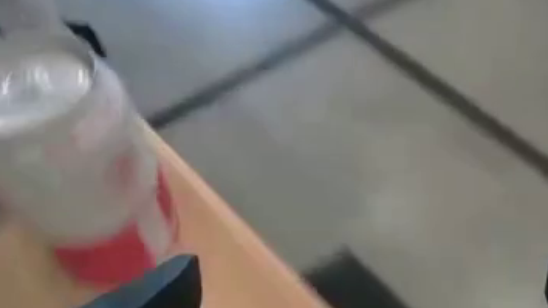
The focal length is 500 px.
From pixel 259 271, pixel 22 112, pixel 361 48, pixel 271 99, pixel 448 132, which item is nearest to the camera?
pixel 22 112

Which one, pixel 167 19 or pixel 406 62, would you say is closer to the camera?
pixel 406 62

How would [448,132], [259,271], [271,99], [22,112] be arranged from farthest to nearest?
1. [271,99]
2. [448,132]
3. [259,271]
4. [22,112]

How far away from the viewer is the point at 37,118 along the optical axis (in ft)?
0.635

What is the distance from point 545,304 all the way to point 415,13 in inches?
49.77

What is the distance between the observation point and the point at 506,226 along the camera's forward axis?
1.359 meters

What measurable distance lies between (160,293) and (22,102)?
14.0cm

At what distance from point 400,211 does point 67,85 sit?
51.26 inches

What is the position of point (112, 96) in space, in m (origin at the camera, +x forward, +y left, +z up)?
(0.204, 0.060, 0.021)

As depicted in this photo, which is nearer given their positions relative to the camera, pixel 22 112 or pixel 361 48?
pixel 22 112

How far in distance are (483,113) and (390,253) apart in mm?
643

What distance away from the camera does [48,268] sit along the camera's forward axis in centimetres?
29.4

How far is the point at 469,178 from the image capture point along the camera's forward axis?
1475mm

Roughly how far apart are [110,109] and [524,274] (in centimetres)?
133.1

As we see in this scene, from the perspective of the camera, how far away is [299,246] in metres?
1.362

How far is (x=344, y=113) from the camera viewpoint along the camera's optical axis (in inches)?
65.89

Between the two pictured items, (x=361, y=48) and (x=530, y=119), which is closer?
(x=530, y=119)

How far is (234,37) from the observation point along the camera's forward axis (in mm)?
1935

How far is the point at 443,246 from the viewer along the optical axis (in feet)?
4.370

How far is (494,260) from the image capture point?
50.88 inches

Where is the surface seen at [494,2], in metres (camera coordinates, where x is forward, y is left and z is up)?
(2.056, -0.922, 0.635)

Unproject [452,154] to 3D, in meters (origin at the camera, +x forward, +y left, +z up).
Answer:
(1.537, -0.564, 0.002)

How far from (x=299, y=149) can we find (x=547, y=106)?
88.5 centimetres
